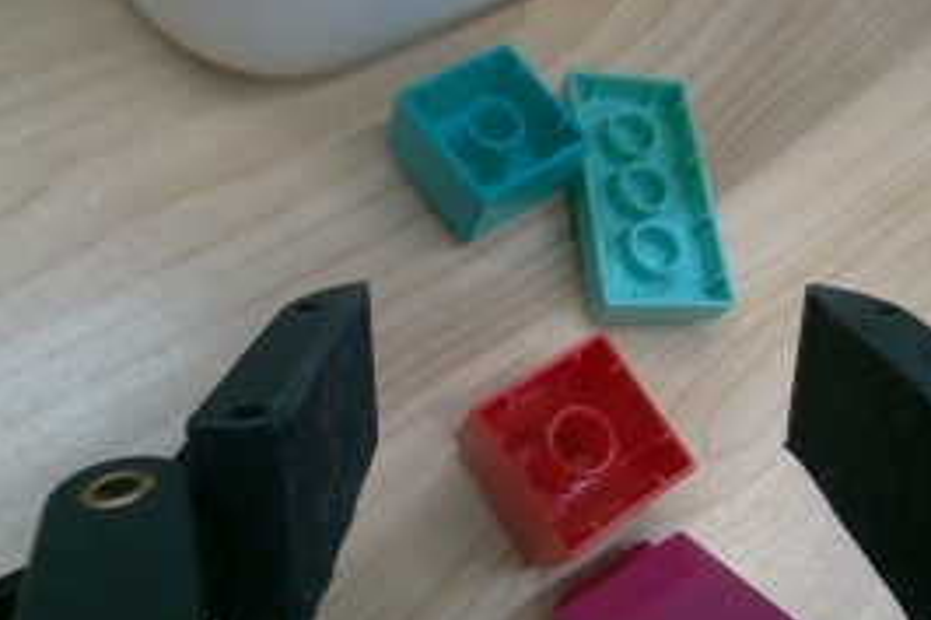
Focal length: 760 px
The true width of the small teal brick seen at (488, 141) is 4 centimetres.
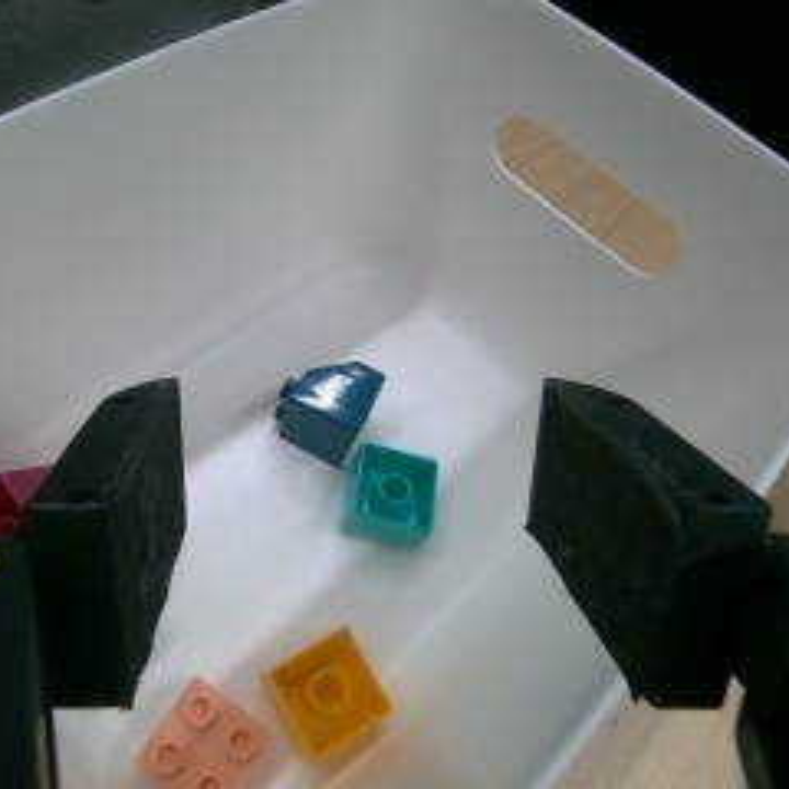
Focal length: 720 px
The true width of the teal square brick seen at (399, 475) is 3 centimetres.
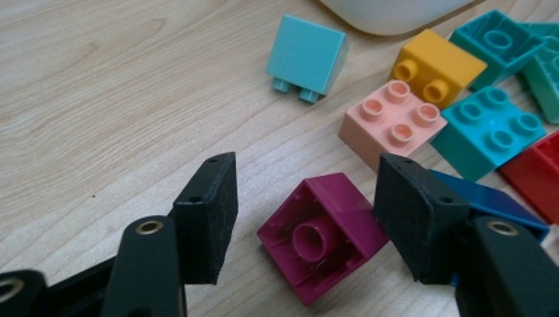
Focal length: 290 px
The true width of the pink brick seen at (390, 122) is 4 centimetres.
